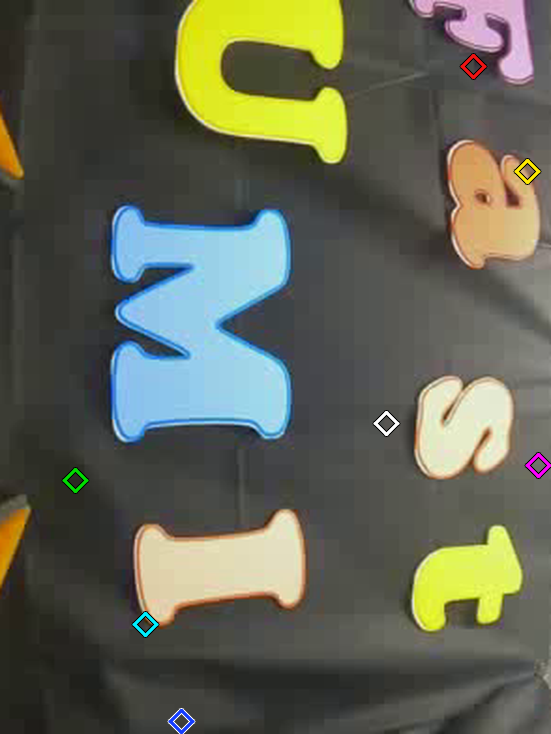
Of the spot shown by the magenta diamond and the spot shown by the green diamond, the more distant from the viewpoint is the spot shown by the magenta diamond.
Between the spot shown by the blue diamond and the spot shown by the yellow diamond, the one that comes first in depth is the spot shown by the blue diamond.
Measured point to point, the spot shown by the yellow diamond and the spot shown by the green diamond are 104.9 cm apart.
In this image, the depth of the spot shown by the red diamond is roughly 99.3 cm.
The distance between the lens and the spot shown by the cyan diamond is 83.1 cm.
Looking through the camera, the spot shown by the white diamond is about 95.0 cm away.
